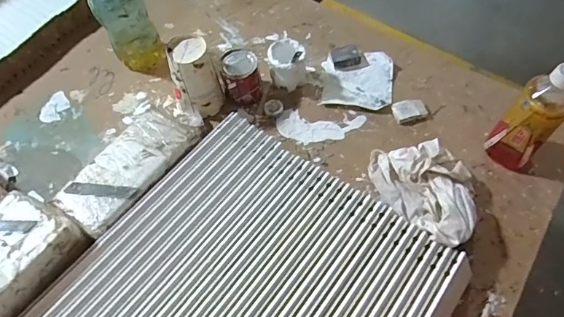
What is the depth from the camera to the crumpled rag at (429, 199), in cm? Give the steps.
Opposite edges: (371, 152), (474, 231)
True span across the line of sight ≈ 18.6 cm
Apparent span = √((474 − 371)² + (231 − 152)²) = 130 px
Focal length ≈ 430 px
Depth = focal length × true span / apparent span = 430 × 18.6 / 130 = 61.5 cm
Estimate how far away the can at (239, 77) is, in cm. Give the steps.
Opposite edges: (236, 49), (247, 106)
True span across the line of sight ≈ 9.9 cm
Apparent span = √((247 − 236)² + (106 − 49)²) = 58 px
Depth = focal length × true span / apparent span = 430 × 9.9 / 58 = 73.4 cm
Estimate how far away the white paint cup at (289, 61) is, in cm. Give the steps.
Opposite edges: (289, 38), (289, 91)
True span across the line of sight ≈ 9.2 cm
Apparent span = 91 − 38 = 53 px
Depth = focal length × true span / apparent span = 430 × 9.2 / 53 = 74.6 cm
